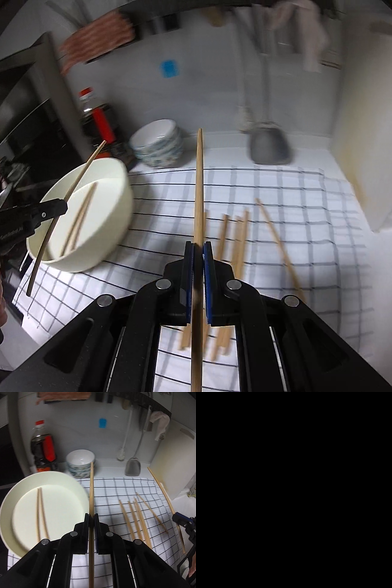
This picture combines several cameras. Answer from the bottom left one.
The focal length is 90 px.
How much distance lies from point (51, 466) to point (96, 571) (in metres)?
0.384

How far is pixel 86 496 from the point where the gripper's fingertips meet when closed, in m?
0.121

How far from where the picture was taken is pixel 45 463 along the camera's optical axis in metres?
0.294

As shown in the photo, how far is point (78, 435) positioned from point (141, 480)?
363mm

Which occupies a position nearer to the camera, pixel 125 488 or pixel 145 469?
pixel 125 488

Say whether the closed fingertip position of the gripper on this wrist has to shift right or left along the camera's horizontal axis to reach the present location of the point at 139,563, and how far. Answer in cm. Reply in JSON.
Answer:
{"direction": "right", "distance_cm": 4.1}

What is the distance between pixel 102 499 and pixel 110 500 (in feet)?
0.109

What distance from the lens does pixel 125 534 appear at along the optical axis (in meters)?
0.268

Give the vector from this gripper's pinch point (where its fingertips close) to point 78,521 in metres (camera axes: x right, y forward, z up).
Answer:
(-0.049, 0.126, -0.052)

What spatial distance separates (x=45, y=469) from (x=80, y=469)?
136 millimetres

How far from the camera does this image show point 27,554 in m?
0.041

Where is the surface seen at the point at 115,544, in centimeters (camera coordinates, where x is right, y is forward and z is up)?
(1.5, 6.6, -4.5)

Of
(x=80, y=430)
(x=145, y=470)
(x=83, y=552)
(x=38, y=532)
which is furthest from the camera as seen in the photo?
(x=145, y=470)

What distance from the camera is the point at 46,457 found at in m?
0.289

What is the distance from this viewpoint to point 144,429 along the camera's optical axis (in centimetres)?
30.8

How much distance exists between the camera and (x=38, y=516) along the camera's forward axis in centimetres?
23.8

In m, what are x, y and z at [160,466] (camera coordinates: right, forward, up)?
(0.387, 0.463, 0.144)

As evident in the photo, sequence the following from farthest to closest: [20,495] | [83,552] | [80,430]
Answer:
[80,430] → [20,495] → [83,552]

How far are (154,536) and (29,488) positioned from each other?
0.511m

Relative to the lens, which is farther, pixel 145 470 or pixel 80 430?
pixel 145 470

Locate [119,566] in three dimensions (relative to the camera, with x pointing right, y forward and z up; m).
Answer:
(0.015, 0.043, -0.048)

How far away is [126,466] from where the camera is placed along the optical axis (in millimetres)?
436

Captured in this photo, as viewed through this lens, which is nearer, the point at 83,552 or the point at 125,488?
the point at 83,552

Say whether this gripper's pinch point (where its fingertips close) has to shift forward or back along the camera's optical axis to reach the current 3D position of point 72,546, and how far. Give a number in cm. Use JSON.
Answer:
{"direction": "back", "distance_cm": 6.4}

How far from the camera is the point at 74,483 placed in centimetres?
28.6

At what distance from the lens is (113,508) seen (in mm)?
328

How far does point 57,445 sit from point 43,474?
157 mm
